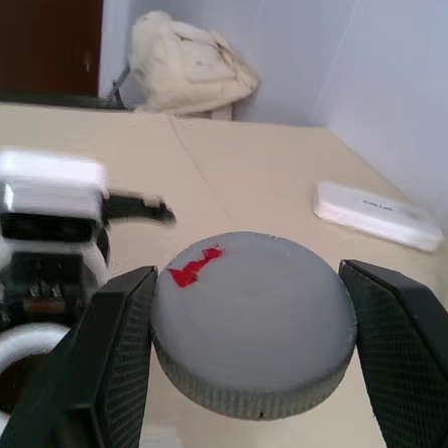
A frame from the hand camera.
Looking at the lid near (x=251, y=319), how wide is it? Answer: 1.8 inches
